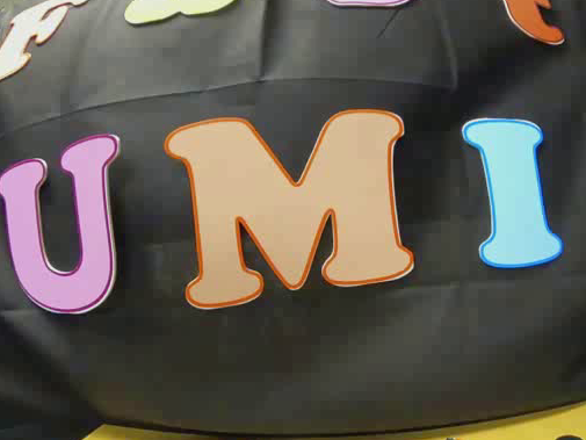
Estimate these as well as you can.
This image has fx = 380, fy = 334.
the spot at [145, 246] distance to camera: 0.433 m
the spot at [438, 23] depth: 0.479 m
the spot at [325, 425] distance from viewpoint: 0.449 m
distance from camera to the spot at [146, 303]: 0.435 m
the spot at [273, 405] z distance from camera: 0.449 m
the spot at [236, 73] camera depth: 0.458 m
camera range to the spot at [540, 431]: 0.386 m
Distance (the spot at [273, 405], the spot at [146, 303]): 0.232 m
